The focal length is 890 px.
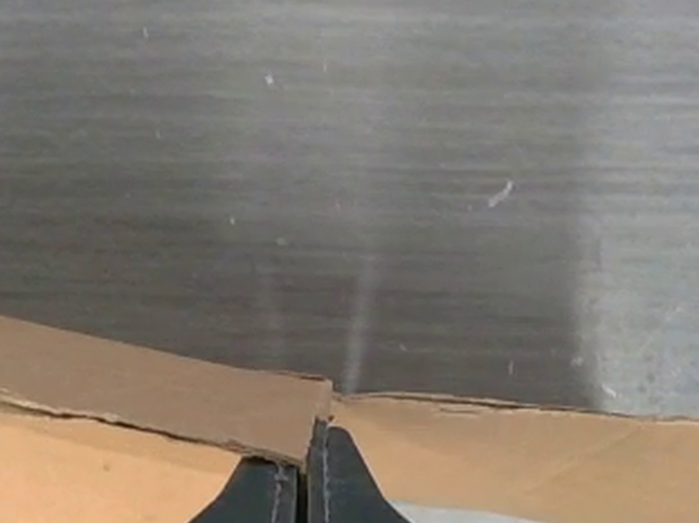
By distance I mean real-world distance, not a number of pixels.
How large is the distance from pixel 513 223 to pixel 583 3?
88 millimetres

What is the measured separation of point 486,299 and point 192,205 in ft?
0.41

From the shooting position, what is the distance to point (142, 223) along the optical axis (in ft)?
1.18

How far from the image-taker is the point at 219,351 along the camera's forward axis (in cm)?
35.8

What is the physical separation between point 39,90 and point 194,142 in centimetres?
6.8

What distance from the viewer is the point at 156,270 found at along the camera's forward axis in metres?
0.36

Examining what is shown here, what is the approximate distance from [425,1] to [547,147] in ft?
0.24

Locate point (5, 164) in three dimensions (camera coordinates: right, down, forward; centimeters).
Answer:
(-14.2, -4.0, 36.1)

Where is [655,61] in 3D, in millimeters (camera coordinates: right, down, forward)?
(117, -76, 350)

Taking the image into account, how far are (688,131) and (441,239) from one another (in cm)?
10.3

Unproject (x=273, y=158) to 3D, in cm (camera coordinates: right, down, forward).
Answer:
(-3.1, -4.1, 35.6)

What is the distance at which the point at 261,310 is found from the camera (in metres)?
0.36

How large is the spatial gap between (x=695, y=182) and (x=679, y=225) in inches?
0.68

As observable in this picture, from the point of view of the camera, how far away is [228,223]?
0.36m

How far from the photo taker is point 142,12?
0.36 m

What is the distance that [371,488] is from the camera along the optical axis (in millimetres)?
109

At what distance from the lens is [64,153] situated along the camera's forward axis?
36.0cm

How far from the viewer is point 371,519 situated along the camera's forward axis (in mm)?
97
